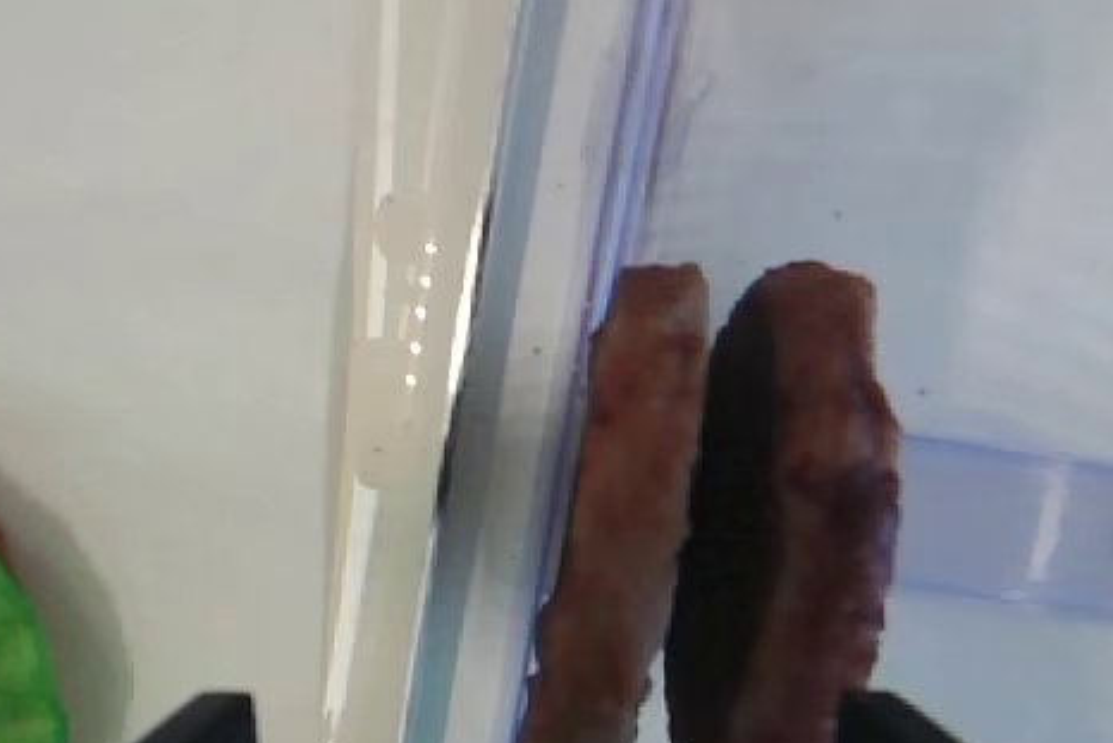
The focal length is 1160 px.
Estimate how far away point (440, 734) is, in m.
0.252
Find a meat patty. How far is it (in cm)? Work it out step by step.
Pixel: (603, 619)
Opposite edges: (570, 527), (678, 549)
Apparent span = √((678 − 570)² + (549 − 527)²) = 110 px
Physical span ≈ 1.4 cm
Depth = focal length × physical span / apparent span = 1160 × 1.4 / 110 = 14.8 cm
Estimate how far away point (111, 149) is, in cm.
21.9
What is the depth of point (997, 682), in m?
0.254
